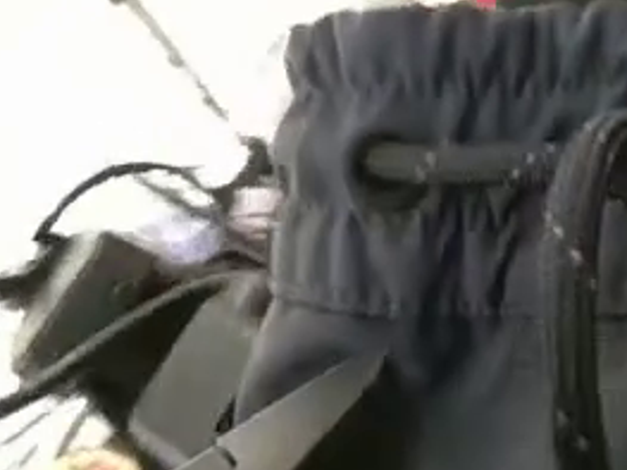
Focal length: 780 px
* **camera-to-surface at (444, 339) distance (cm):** 10
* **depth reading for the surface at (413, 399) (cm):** 10
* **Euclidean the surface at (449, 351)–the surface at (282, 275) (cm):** 3
